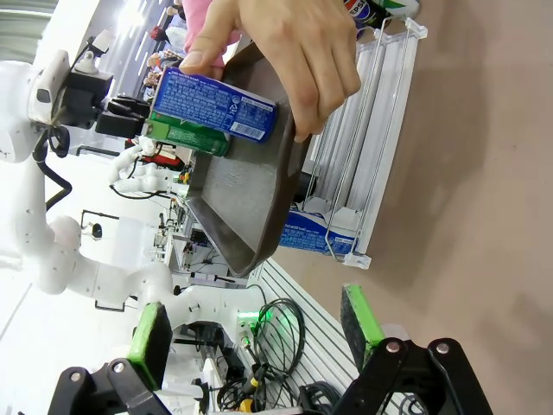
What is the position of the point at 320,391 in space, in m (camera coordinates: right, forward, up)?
(0.097, 0.640, -0.402)

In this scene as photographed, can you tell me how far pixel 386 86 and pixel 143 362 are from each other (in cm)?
48.6

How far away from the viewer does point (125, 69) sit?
5.139 metres

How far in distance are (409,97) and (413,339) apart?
12.97 inches

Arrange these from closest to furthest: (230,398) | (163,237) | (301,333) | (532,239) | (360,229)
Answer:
(532,239) → (360,229) → (301,333) → (230,398) → (163,237)

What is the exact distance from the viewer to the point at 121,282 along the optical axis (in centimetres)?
81.1

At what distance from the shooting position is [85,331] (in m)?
3.124

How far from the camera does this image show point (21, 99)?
315 mm

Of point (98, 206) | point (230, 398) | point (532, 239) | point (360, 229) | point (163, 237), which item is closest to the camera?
point (532, 239)

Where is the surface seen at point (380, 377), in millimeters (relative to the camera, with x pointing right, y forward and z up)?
(31, 83, -49)

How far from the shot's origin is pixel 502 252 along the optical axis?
255 millimetres

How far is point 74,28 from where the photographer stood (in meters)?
3.175

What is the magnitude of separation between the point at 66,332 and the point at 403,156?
3.994 meters

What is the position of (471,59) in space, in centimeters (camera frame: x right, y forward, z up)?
(24.6, 31.1, 19.9)

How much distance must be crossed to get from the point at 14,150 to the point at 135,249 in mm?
2629

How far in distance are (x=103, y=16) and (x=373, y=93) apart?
5125 millimetres

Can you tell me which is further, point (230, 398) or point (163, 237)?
point (163, 237)

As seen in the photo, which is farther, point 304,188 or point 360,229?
point 304,188

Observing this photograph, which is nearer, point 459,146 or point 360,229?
point 459,146

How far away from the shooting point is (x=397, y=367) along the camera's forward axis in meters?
0.086

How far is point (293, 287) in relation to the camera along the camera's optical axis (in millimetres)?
873

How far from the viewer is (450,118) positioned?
33.8 cm

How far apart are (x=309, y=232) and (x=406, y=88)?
0.834 ft
